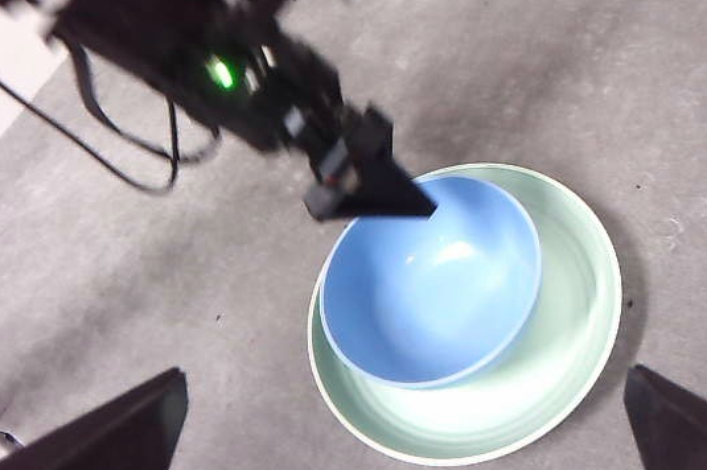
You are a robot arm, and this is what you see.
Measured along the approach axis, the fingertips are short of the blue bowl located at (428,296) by twenty-five centimetres.
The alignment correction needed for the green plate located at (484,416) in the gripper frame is four centimetres right and fifteen centimetres down.
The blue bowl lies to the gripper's right.
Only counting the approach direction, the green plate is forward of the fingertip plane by eighteen centimetres.
